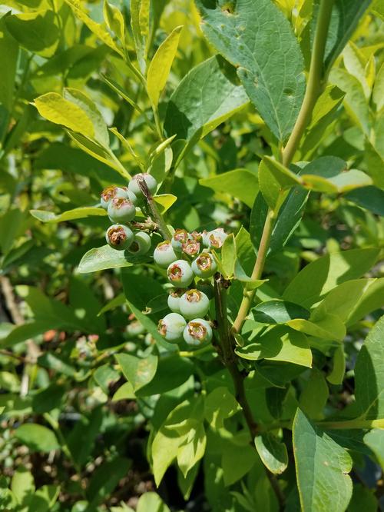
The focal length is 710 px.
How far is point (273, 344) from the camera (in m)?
0.252
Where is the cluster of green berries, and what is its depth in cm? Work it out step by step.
Pixel: (181, 276)
Opposite edges: (184, 340), (192, 233)
Size in the image = sqrt((192 - 184)^2 + (340 - 233)^2) = 107 px
Real size: about 3.6 cm
Distance from the camera = focal length * real size / size in the image = 710 * 3.6 / 107 = 23.9 cm
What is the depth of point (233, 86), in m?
0.283
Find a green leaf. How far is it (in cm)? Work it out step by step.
Pixel: (329, 274)
Opposite edges: (283, 298), (377, 249)
Size in the image = sqrt((377 - 283)^2 + (298 - 249)^2) = 106 px
Real size: about 4.1 cm
Distance from the camera = focal length * real size / size in the image = 710 * 4.1 / 106 = 27.5 cm
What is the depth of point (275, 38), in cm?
23.6
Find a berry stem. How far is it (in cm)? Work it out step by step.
Pixel: (154, 209)
Opposite edges: (138, 175), (168, 239)
Size in the image = sqrt((168 - 138)^2 + (239 - 175)^2) = 71 px
Real size: about 2.5 cm
Distance from the camera = focal length * real size / size in the image = 710 * 2.5 / 71 = 25.0 cm
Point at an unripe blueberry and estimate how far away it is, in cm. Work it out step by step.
Pixel: (172, 327)
Opposite edges: (170, 342), (175, 313)
Size in the image = sqrt((175 - 170)^2 + (342 - 313)^2) = 29 px
Real size: about 1.0 cm
Distance from the camera = focal length * real size / size in the image = 710 * 1.0 / 29 = 24.5 cm
